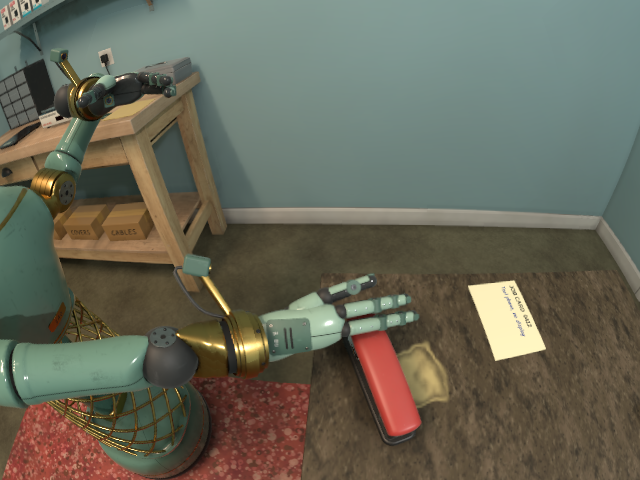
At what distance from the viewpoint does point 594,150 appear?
1.259 m

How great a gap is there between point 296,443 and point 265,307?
589mm

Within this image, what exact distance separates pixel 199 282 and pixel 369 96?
110.3 centimetres

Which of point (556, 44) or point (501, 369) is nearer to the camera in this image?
point (501, 369)

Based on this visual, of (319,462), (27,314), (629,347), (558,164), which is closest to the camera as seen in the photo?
(319,462)

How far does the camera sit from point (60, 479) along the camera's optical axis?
72.7cm

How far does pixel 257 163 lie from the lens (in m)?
1.533

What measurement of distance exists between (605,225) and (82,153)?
2.414 m

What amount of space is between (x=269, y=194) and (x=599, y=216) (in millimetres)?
1997

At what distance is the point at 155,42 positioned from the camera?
1.126 m

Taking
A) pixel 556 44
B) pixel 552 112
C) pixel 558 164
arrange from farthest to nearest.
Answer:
pixel 558 164 → pixel 552 112 → pixel 556 44

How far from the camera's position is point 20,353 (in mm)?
177

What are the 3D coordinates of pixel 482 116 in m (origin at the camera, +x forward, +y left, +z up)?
(1.264, -0.719, 0.546)

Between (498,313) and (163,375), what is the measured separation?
39.9cm

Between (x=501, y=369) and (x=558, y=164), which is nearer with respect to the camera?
(x=501, y=369)

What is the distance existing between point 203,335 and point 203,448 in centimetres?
89.2

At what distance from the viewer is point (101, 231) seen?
4.552 feet

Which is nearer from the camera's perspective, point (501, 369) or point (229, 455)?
point (501, 369)

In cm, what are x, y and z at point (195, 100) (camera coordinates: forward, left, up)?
(132.0, 56.1, 62.9)

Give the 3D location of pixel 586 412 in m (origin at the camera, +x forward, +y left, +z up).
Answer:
(0.264, -0.320, -0.207)

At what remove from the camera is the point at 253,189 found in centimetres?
163.9

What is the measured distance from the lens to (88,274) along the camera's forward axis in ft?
5.044

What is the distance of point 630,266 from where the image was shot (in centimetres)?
123.9
